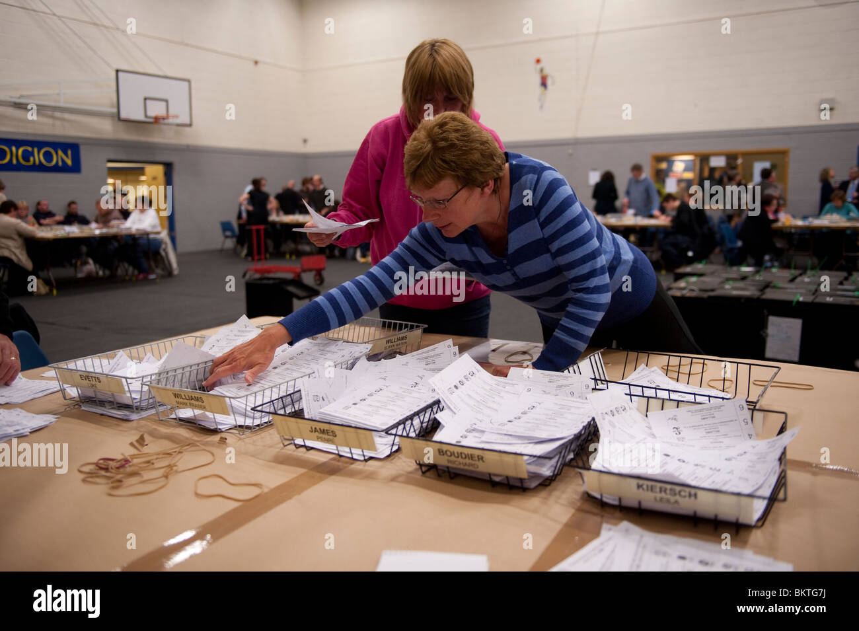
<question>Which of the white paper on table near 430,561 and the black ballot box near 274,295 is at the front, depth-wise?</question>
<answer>the white paper on table</answer>
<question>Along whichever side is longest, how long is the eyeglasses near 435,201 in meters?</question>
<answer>0.12 m</answer>
